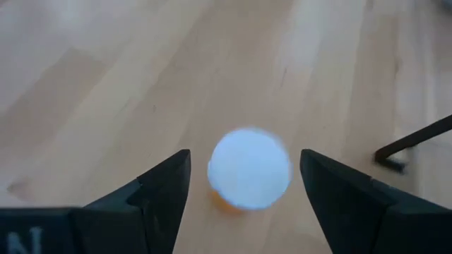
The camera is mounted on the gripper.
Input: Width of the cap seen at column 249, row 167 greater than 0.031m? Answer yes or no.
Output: Yes
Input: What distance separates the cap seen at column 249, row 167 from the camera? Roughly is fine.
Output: Roughly 0.12m
